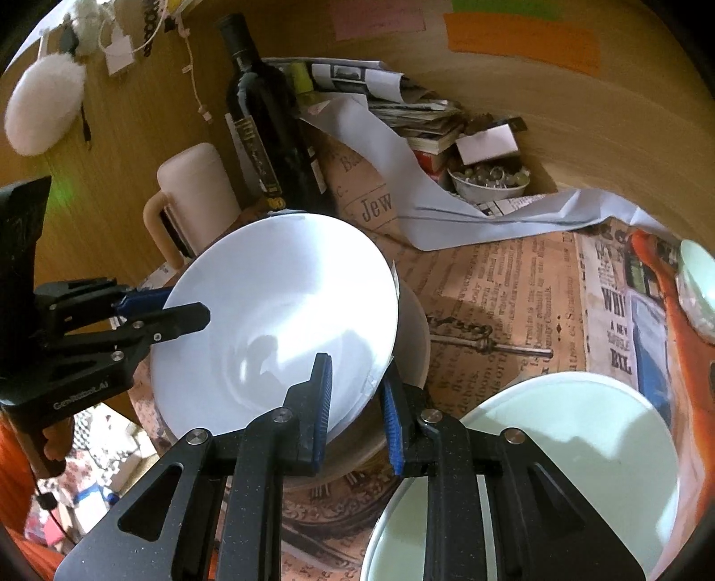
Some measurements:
Need the closer of the surface at <195, 224> and the surface at <135, 304> to the camera. The surface at <135, 304>
distance from camera to the surface at <344, 257>? Round it. Roughly 6 inches
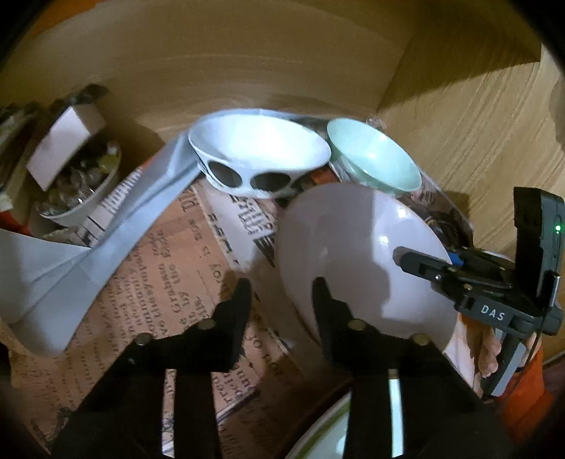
Need the closer of the surface at <222, 191> and the surface at <189, 337> to the camera. The surface at <189, 337>
distance from camera to the surface at <159, 68>? Round it. Roughly 6 inches
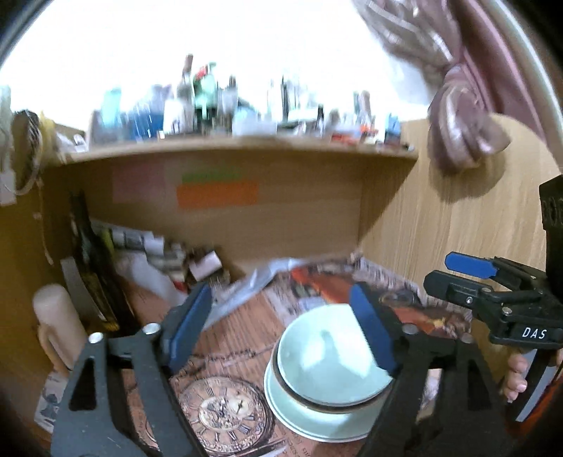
Need the closer of the surface at <137, 136> and the surface at <362, 175> to the camera. The surface at <137, 136>
distance from camera to the surface at <235, 117>? Round it. Roughly 10 inches
